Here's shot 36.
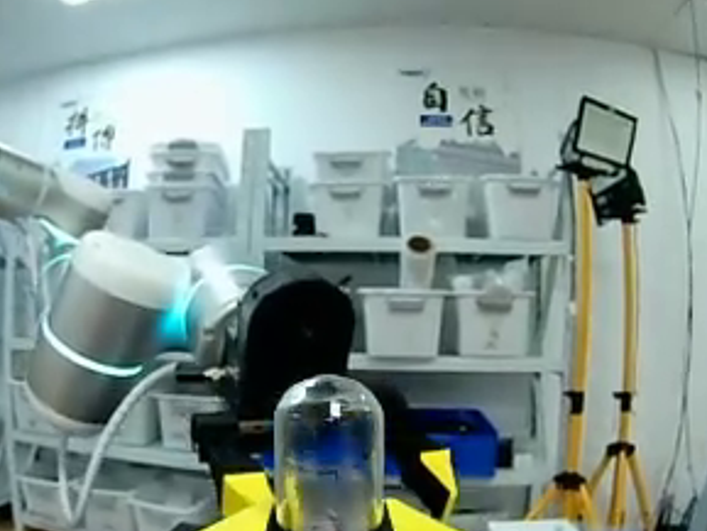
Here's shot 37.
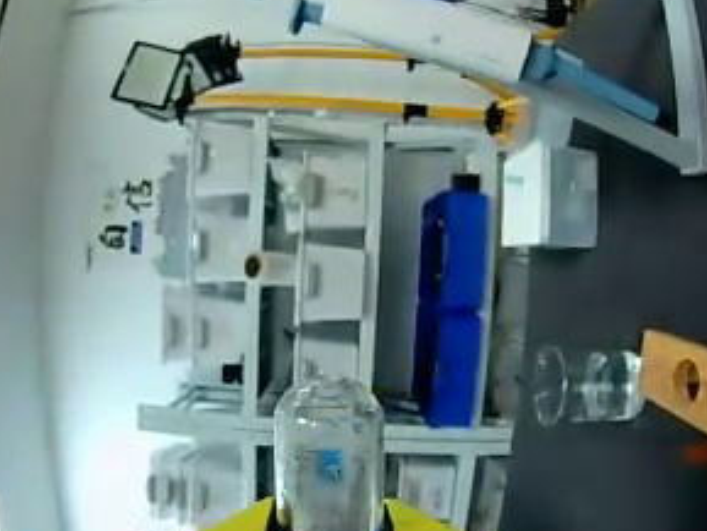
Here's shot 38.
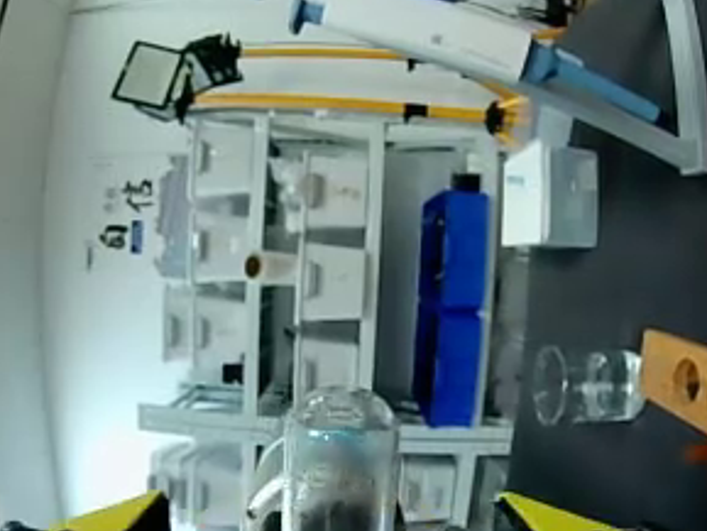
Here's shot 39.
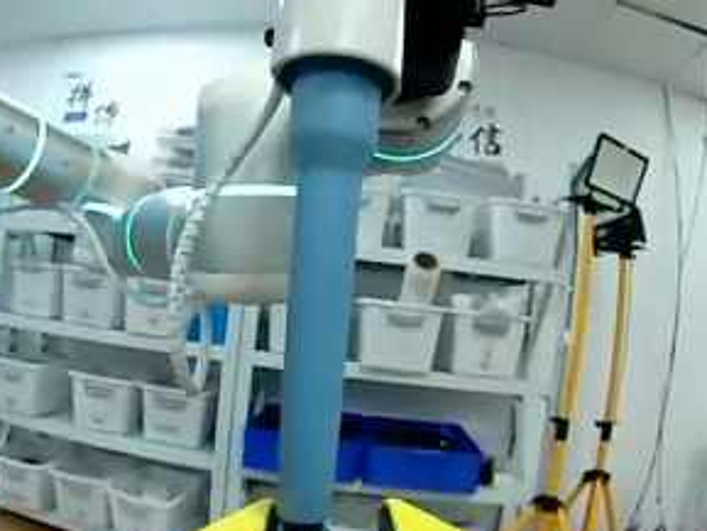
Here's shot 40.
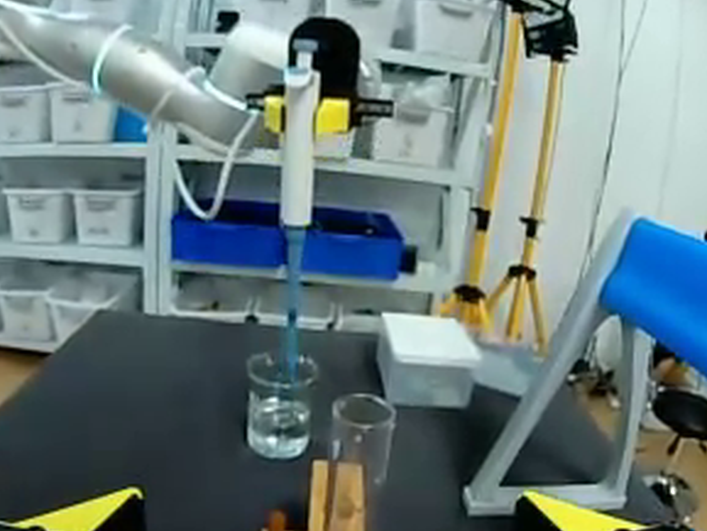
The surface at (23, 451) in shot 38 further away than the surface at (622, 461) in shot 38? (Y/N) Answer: Y
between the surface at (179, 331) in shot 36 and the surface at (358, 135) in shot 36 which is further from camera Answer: the surface at (358, 135) in shot 36
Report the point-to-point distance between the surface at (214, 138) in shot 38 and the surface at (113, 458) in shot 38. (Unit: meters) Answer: roughly 1.75 meters
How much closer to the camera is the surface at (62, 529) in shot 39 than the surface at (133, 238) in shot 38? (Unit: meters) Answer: 0.53 meters
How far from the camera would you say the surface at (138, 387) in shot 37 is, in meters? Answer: roughly 2.36 meters
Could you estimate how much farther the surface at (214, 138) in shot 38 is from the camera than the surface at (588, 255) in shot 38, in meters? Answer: roughly 1.33 meters
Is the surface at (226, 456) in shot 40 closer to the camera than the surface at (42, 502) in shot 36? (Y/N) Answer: Y
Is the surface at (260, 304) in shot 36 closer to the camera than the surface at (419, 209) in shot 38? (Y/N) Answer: Y
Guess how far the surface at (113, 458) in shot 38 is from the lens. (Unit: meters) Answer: roughly 2.37 meters
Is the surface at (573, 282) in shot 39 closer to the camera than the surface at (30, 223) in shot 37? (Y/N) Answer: Y
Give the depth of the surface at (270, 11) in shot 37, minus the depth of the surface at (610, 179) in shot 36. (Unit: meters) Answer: 0.47 meters
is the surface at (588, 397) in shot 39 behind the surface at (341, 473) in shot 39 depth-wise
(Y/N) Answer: Y
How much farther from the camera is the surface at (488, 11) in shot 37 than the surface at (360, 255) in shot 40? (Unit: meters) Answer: 0.44 meters
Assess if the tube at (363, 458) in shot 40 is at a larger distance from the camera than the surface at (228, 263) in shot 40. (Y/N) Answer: N
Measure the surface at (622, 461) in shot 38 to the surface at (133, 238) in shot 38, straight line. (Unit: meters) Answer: roughly 2.39 meters
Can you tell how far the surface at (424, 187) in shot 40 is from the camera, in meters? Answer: roughly 2.38 meters
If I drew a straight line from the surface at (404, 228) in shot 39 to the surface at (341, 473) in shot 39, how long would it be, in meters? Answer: roughly 0.91 meters
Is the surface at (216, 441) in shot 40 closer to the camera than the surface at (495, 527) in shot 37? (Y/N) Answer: Y
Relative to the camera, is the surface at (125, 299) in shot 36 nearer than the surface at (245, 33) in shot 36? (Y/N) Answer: Y
